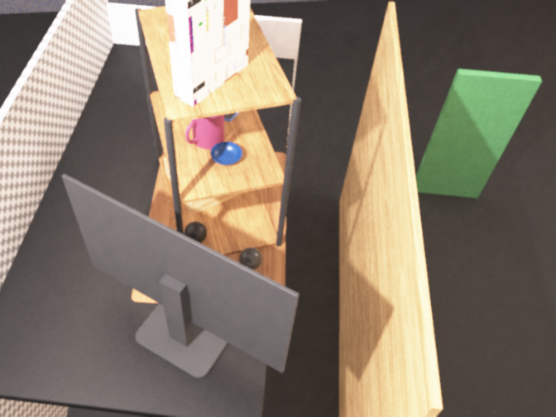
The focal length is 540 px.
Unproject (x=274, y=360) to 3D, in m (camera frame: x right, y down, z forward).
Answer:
(-0.009, 0.344, 1.228)

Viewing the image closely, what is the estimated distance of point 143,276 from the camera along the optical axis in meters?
1.278

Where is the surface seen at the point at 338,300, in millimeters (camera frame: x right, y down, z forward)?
(278, 424, 2508)

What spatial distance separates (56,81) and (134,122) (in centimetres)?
31.0

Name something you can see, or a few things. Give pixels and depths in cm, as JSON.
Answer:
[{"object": "bowl", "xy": [226, 153], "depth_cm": 144.5}, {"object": "ball", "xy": [196, 231], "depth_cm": 153.5}, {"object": "monitor", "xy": [185, 287], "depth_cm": 118.8}]

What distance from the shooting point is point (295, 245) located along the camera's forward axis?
2.688m

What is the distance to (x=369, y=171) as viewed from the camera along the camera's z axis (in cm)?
206.0

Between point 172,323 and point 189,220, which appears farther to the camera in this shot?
point 189,220

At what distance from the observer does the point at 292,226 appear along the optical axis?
2.762 m

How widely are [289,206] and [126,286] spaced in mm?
1460

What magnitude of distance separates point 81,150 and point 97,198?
2.497 feet

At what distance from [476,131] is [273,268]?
151.5 centimetres

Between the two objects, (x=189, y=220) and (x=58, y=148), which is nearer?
(x=189, y=220)

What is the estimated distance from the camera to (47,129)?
1653 millimetres

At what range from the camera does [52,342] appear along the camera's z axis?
4.486ft

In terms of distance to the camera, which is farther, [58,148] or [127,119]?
[127,119]

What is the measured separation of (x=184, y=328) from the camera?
130.2cm

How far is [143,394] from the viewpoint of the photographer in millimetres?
1303
